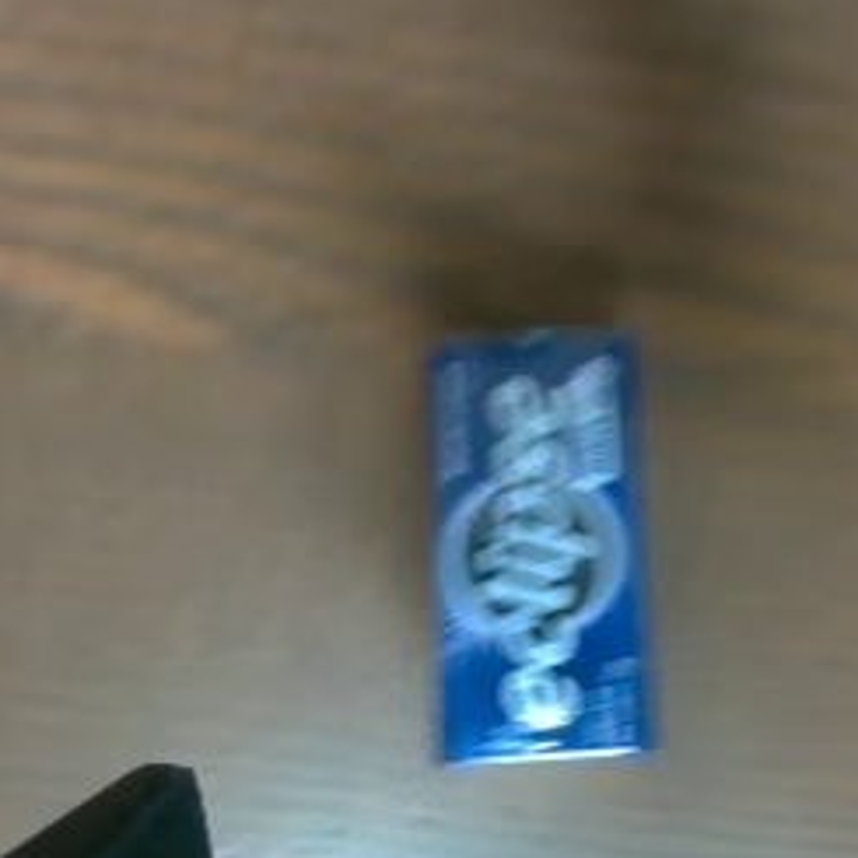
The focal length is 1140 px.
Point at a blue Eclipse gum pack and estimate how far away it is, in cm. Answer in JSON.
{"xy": [537, 404], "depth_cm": 20.8}
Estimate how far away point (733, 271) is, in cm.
23.8
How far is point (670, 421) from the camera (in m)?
0.23
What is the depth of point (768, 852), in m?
0.22
